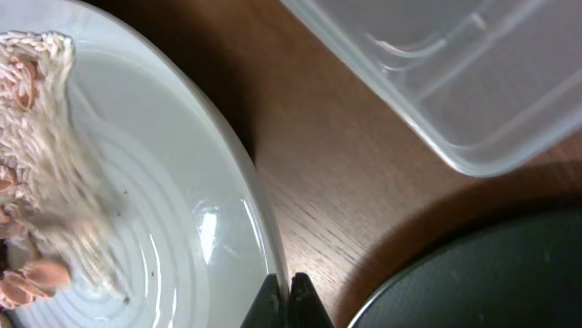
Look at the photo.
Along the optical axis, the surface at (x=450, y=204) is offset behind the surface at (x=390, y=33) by 5.7 centimetres.
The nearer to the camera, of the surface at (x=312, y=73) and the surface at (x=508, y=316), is the surface at (x=312, y=73).
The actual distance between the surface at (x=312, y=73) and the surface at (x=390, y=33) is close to 5.3 centimetres.
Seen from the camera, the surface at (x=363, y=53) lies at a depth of 21.3 centimetres.
